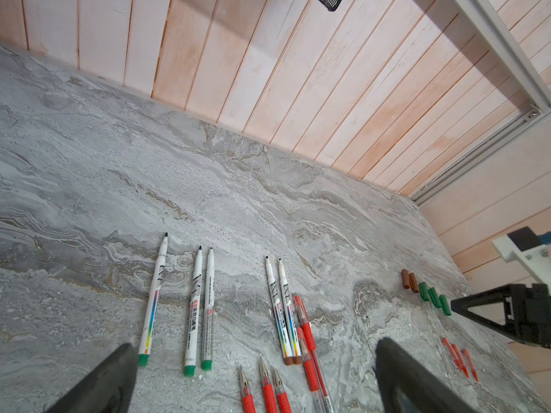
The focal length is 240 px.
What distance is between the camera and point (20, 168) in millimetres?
241

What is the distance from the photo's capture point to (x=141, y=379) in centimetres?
20.0

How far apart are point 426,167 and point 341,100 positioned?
1.363 ft

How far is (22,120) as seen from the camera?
27.2 cm

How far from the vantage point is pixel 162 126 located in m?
0.398

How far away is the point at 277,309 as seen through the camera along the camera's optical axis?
0.307 metres

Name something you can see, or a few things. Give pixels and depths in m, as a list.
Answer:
- back wall (254,65): 0.470 m
- red cap (303,313): 0.326 m
- marbled tabletop (66,179): 0.261 m

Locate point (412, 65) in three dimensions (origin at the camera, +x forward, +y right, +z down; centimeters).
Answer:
(55.4, 29.2, -28.2)

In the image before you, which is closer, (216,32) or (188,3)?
(188,3)

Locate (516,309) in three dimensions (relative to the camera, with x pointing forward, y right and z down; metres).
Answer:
(0.335, 0.308, 0.125)

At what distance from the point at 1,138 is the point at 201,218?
9.24 inches

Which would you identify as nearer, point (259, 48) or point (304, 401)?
point (304, 401)

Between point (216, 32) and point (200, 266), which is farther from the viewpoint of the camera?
point (216, 32)

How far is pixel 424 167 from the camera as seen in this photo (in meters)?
0.805

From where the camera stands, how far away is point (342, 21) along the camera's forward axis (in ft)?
1.499

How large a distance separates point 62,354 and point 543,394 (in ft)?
3.011

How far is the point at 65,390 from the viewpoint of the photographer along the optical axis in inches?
6.70

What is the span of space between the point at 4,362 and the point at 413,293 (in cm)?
60.3
